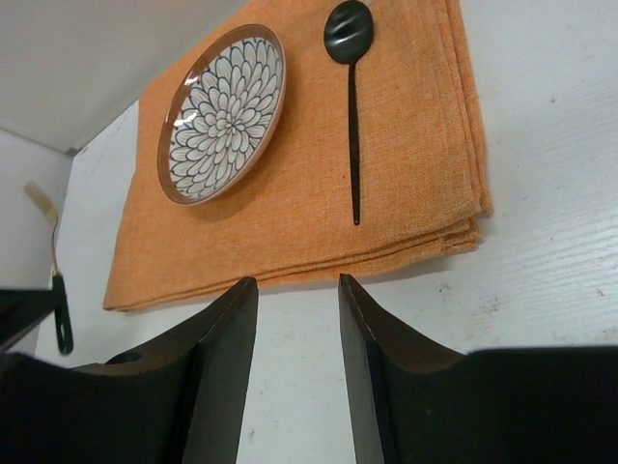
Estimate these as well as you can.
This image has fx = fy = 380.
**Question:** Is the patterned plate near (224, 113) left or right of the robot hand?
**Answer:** left

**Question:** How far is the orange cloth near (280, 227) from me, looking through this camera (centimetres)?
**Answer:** 33.4 cm

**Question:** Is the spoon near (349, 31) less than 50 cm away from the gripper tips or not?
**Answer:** yes

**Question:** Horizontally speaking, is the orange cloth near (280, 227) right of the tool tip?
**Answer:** no

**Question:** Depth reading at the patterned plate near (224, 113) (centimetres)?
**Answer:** 43.8 cm

